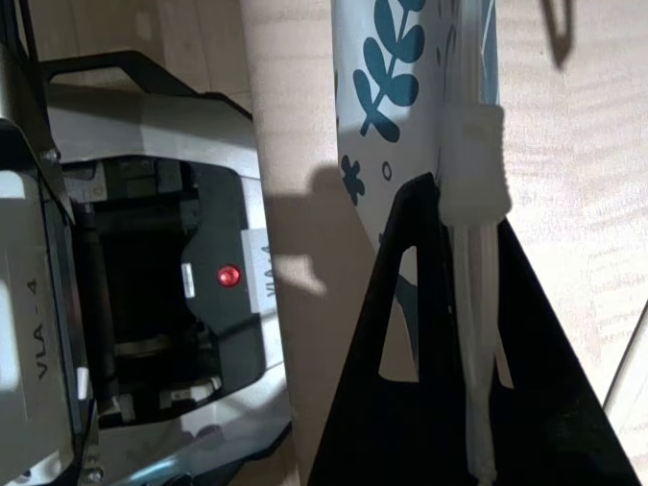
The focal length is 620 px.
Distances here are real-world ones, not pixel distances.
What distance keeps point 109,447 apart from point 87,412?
238 millimetres

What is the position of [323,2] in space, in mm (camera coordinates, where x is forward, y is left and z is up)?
(254, -1, 100)

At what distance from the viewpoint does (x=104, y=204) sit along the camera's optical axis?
0.845 m

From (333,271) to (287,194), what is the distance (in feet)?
0.123

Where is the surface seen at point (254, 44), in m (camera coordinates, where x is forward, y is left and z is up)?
(0.267, 0.028, 0.085)

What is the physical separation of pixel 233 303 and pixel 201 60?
0.471 metres

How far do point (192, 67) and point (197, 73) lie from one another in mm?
13

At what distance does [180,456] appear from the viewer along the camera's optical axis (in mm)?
697

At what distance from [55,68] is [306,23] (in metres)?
0.682

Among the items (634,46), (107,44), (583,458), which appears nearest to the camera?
(583,458)

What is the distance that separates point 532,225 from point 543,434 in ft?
0.612

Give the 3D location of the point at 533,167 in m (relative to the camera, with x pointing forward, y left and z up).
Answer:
(0.247, -0.088, 0.031)

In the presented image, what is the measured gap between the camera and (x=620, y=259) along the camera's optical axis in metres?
0.244

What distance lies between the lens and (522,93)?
0.248 meters

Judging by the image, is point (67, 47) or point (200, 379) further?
point (67, 47)

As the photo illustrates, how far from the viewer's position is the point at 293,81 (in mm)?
259

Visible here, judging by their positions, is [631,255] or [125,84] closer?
[631,255]

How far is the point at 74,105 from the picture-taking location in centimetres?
80.8

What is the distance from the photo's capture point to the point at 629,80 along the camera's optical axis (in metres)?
0.242

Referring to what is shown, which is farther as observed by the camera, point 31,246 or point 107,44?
point 107,44

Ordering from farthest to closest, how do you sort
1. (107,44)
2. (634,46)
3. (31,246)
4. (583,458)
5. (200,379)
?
(107,44), (200,379), (31,246), (634,46), (583,458)

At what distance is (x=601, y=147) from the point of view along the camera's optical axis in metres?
0.244

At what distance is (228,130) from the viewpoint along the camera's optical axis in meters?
0.789
